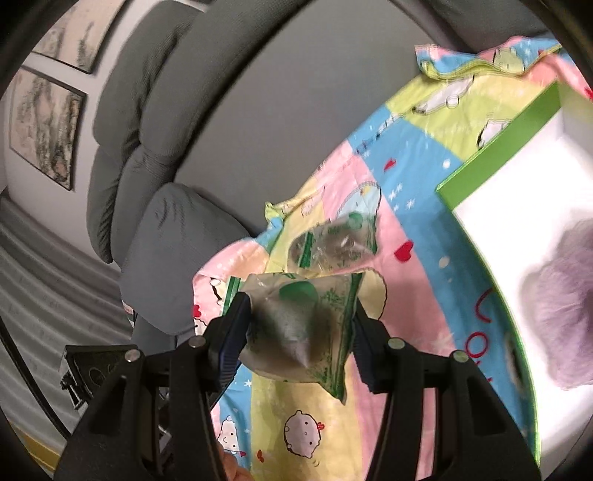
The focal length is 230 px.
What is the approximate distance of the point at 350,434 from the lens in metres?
0.179

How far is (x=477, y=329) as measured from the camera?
0.139 m

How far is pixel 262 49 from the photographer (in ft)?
1.219

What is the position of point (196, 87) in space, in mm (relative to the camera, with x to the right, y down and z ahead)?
(-239, -364, 403)

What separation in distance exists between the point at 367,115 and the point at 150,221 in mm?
598

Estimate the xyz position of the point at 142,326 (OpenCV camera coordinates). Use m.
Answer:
(-0.794, 0.425, 0.900)

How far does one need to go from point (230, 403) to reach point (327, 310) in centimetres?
43.4

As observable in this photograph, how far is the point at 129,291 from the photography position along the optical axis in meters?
0.712

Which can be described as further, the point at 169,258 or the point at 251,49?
the point at 169,258

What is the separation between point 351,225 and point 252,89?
0.410m

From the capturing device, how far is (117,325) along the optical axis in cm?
109.8

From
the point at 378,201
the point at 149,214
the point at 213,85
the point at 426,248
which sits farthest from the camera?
the point at 149,214

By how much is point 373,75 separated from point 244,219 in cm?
52.5

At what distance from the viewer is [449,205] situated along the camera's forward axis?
0.158 meters

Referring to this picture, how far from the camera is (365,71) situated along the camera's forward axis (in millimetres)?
383

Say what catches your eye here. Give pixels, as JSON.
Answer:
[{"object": "green-rimmed white box", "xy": [492, 155]}]

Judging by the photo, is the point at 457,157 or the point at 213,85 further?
the point at 213,85

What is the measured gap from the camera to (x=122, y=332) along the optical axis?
110.2 cm
